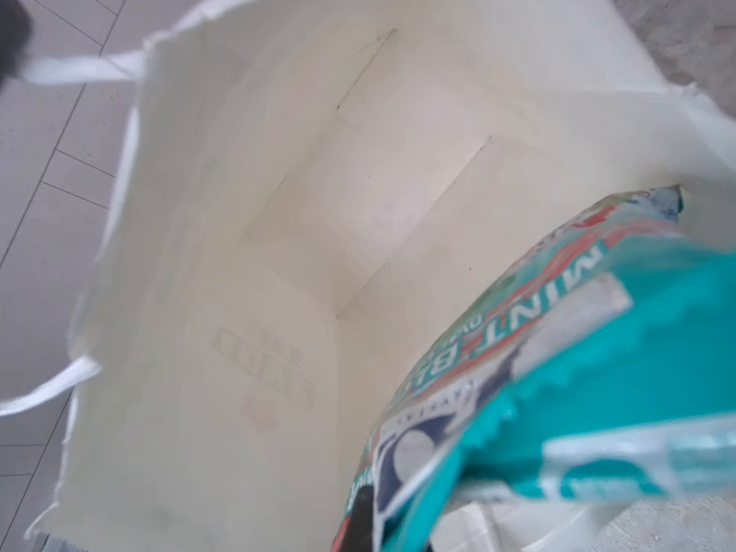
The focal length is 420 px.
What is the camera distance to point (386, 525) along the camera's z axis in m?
0.077

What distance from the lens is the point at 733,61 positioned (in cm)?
26.2

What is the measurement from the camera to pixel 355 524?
3.07 inches

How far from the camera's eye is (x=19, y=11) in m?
0.081

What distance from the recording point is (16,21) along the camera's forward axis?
0.262 ft

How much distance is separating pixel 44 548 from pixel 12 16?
0.724 metres

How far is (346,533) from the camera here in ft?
0.251

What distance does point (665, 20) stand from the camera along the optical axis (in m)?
0.293

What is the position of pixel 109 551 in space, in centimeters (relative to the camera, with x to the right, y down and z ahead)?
(-8.1, 8.1, 13.8)

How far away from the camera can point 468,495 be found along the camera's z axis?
8.7 centimetres

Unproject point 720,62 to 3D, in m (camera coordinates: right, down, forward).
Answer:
(0.232, -0.131, 0.266)

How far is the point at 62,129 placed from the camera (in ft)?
1.586

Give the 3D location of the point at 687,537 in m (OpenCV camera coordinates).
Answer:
(0.170, 0.129, 0.219)
